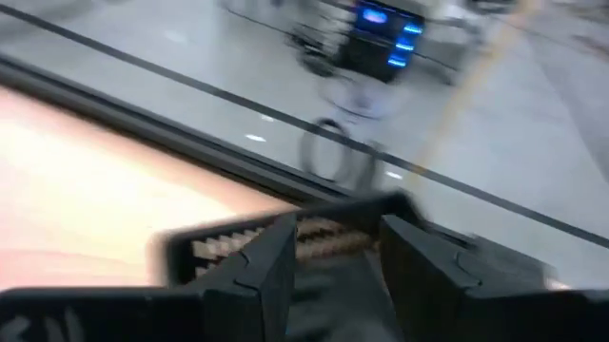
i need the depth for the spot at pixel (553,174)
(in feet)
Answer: 4.7 feet
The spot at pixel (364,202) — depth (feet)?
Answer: 0.6 feet
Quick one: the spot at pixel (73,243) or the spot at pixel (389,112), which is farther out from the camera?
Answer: the spot at pixel (389,112)
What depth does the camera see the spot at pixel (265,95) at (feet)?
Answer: 4.4 feet
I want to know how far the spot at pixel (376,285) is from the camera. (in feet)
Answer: 0.7 feet
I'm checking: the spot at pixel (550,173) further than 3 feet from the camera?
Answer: yes
